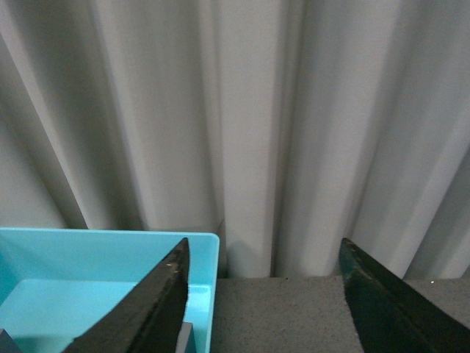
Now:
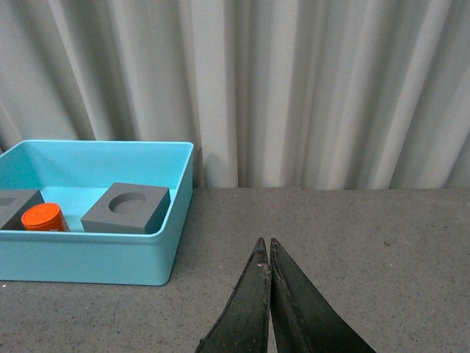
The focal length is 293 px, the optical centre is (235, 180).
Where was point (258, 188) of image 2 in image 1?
[297, 279]
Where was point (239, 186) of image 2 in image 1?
[272, 276]
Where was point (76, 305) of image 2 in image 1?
out of view
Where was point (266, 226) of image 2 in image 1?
out of view
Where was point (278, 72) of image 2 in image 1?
[340, 151]
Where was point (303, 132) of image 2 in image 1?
[358, 213]
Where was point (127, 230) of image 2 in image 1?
out of view
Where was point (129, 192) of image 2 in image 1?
hidden
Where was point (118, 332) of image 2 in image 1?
out of view
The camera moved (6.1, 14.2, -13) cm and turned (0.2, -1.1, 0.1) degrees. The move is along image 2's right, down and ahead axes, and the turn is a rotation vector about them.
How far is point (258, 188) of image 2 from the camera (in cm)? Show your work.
In image 1: (297, 279)
Lens distortion: small
With the camera's turn undone = (297, 279) rotated by (-0.2, 1.1, -0.1) degrees = (303, 280)
Disparity in y = 280 - 188 = 92 px
Pixels from centre = 280 - 180 = 100 px
Depth = (focal length * move down - pixels from centre * move ahead) / disparity = (293 * 14.2 - 100 * (-13)) / 92 = (4160.6 - (-1300)) / 92 = 5460.6 / 92 = 59.4 cm
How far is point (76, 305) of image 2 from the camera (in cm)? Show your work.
In image 1: out of view, so can't triangulate
Depth by eye ≈ 36.5 cm
